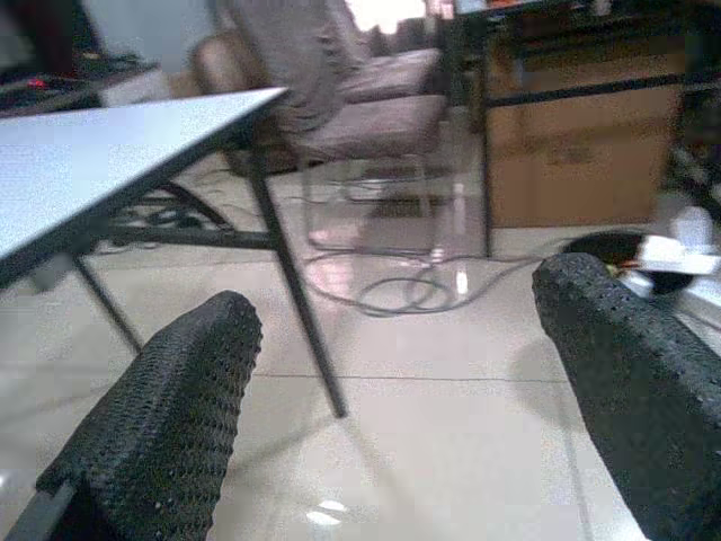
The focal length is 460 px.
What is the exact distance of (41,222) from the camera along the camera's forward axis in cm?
47.2

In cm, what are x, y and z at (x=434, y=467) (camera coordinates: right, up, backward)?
(13.7, -38.3, -89.3)

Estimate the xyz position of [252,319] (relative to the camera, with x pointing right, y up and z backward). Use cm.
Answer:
(-2.4, -1.1, -10.1)

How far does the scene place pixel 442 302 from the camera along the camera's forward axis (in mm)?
1285

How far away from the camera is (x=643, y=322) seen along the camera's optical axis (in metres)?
0.069

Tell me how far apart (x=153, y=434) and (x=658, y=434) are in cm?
7.0

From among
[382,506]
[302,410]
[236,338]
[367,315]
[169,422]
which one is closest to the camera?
[169,422]

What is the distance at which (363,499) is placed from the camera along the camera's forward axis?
2.845 ft

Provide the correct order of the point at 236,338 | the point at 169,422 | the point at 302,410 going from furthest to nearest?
the point at 302,410, the point at 236,338, the point at 169,422

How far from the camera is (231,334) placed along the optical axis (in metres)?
0.087

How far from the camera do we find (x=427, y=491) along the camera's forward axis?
2.812ft

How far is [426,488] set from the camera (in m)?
0.861

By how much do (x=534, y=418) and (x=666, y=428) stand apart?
0.968m

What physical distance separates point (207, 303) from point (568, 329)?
7.4cm

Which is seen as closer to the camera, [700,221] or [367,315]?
[700,221]

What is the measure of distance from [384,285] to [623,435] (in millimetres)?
1324

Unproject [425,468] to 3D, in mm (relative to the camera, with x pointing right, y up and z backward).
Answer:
(120, -386, -894)

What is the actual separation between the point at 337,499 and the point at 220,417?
89.9cm

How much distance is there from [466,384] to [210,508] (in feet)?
3.335

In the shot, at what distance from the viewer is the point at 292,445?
97.8 centimetres

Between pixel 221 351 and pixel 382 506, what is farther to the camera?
pixel 382 506

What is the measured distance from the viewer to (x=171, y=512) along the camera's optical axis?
6.3cm

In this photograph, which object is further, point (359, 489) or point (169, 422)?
point (359, 489)
